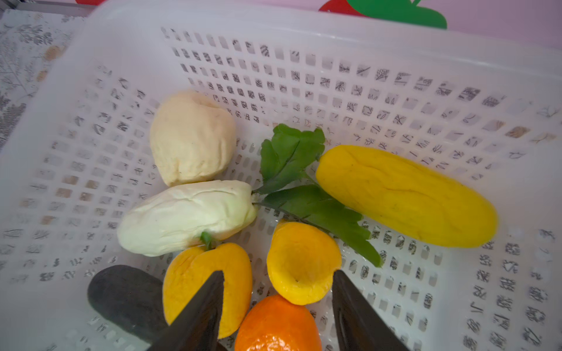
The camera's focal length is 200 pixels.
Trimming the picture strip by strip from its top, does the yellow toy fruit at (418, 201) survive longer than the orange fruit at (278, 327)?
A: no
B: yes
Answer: A
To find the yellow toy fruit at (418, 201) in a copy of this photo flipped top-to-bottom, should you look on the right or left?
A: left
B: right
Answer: B
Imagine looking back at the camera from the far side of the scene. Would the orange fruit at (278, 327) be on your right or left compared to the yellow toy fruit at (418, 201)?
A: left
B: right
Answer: B
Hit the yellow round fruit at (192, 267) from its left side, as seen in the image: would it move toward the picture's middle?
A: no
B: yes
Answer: B
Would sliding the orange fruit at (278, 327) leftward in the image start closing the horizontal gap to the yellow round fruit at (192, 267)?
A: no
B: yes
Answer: B
